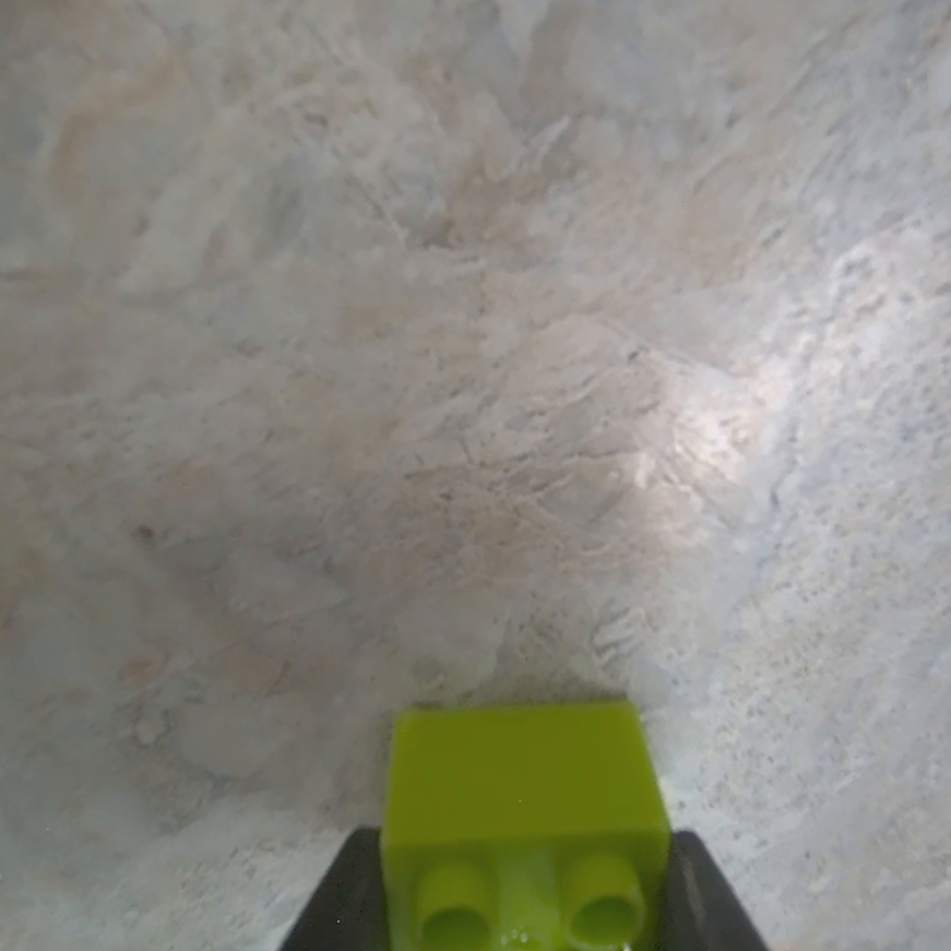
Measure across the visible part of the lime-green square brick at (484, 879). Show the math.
Actual span ≈ 3.0 cm
Endpoints: (387, 884), (664, 871)
Span in pixels = √((664 - 387)² + (884 - 871)²) = 277 px
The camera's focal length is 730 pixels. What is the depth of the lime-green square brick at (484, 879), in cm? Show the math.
Depth = focal length × actual span / span in pixels = 730 × 3.0 / 277 = 7.9 cm
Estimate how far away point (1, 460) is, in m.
0.075
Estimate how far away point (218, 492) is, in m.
0.079
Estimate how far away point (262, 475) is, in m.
0.078
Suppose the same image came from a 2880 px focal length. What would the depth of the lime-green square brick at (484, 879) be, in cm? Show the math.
Depth = focal length × actual span / span in pixels = 2880 × 3.0 / 277 = 31.2 cm
